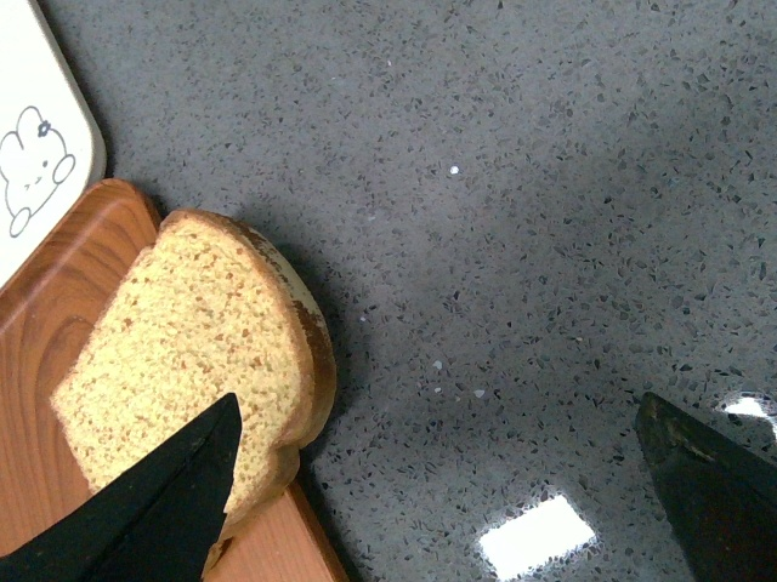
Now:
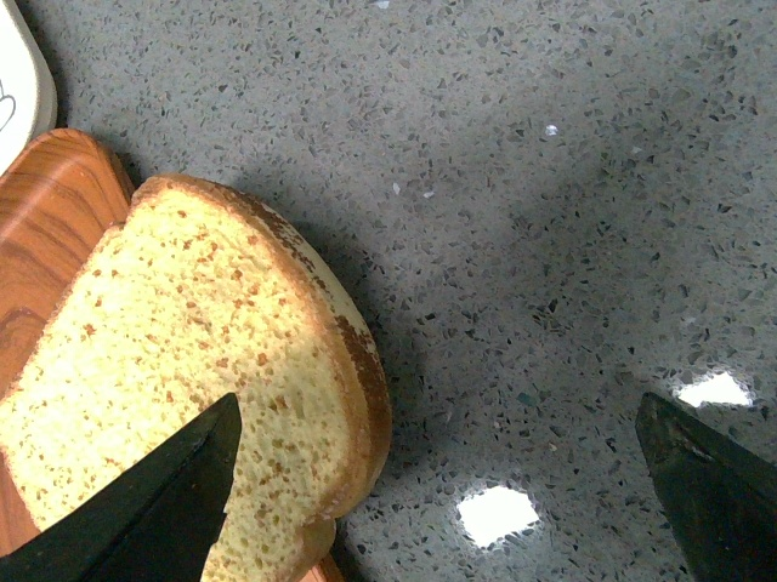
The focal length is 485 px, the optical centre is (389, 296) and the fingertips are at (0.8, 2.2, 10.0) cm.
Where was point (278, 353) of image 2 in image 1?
[255, 327]
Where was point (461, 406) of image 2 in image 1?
[395, 372]
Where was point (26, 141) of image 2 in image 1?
[83, 188]
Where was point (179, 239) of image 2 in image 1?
[191, 253]
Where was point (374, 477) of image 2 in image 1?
[322, 414]
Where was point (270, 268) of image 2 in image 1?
[250, 270]
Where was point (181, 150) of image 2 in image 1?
[197, 192]
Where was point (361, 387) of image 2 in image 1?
[308, 347]
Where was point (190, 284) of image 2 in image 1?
[198, 284]
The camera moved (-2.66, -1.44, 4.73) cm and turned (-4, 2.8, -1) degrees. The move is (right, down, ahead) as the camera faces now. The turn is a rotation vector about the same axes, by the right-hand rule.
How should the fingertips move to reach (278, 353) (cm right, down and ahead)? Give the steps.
In image 1: (255, 327)
Lens distortion: small
Without the rotation = (255, 327) rotated by (4, -2.8, 1) degrees = (229, 291)
Disparity in y = 291 − 353 = -62 px
Pixels from centre = 291 − 296 = -5 px
Depth = (focal length × move down − pixels from centre × move ahead) ÷ disparity = (485 × (-1.44) − (-5) × 4.73) ÷ (-62) = (-698.4 − (-23.65)) ÷ (-62) = -674.75 ÷ (-62) = 10.9 cm
Right of the camera = (x − centre x) × depth ÷ focal length = (278 − 389) × 10.9 ÷ 485 = -2.5 cm
Down from the camera = (y − centre y) × depth ÷ focal length = (353 − 296) × 10.9 ÷ 485 = 1.3 cm
Offset = (right, down, depth) − fingertips = (-2.5, 1.3, 10.9) − (0.8, 2.2, 10.0) = (-3.3, -0.9, 0.9) cm
If I closed now, would that point be between the fingertips? maybe
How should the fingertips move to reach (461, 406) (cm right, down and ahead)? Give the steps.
In image 1: (395, 372)
Lens distortion: small
Without the rotation = (395, 372) rotated by (4, -2.8, 1) degrees = (370, 338)
Disparity in x = 370 − 461 = -91 px
Pixels from centre = 370 − 389 = -19 px
Depth = (focal length × move right − pixels from centre × move ahead) ÷ disparity = (485 × (-2.66) − (-19) × 4.73) ÷ (-91) = (-1290.1 − (-89.87)) ÷ (-91) = -1200.23 ÷ (-91) = 13.2 cm
Right of the camera = (x − centre x) × depth ÷ focal length = (461 − 389) × 13.2 ÷ 485 = 2.0 cm
Down from the camera = (y − centre y) × depth ÷ focal length = (406 − 296) × 13.2 ÷ 485 = 3.0 cm
Offset = (right, down, depth) − fingertips = (2.0, 3.0, 13.2) − (0.8, 2.2, 10.0) = (1.2, 0.8, 3.2) cm
If I closed now, would that point be between the fingertips? no
